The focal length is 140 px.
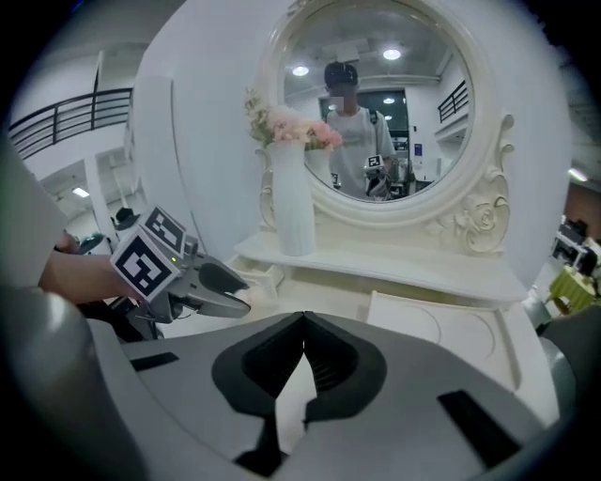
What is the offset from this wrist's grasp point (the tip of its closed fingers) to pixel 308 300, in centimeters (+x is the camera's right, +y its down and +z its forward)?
(2.0, 7.9, 21.1)

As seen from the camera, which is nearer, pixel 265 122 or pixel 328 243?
pixel 265 122

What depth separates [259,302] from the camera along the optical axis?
12.87 inches

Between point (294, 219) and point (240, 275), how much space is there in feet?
0.599

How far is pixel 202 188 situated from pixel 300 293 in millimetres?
743

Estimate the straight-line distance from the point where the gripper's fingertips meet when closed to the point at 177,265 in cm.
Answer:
12.6

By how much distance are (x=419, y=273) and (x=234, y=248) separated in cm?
46.3

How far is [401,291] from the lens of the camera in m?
0.282

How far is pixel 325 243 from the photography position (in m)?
0.359

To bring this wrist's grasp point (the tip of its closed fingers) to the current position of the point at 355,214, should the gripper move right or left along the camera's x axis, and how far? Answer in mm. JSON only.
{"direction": "right", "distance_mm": 126}

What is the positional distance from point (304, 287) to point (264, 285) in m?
0.105

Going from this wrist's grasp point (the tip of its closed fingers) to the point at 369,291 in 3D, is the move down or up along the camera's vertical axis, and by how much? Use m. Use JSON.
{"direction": "down", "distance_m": 0.061}

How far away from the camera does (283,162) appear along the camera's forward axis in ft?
0.818

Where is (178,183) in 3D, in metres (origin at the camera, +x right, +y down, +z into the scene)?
(-0.776, -0.375, 0.687)

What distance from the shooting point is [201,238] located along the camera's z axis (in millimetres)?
891

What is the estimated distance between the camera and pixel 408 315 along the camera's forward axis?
0.547 feet

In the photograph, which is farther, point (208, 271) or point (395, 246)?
point (395, 246)

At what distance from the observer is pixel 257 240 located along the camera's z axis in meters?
0.429

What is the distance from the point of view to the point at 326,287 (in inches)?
13.48

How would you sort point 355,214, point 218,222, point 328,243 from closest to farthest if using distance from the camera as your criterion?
point 355,214 → point 328,243 → point 218,222

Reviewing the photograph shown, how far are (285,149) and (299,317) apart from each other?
26.5 cm

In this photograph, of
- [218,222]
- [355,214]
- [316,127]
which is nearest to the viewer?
[316,127]

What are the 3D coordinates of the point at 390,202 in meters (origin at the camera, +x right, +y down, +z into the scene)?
(0.198, -0.093, 0.287)

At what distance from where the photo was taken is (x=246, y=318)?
284 millimetres

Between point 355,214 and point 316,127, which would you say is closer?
point 316,127

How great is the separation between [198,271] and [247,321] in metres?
0.167

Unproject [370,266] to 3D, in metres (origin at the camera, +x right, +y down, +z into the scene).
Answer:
(0.130, 0.044, 0.257)
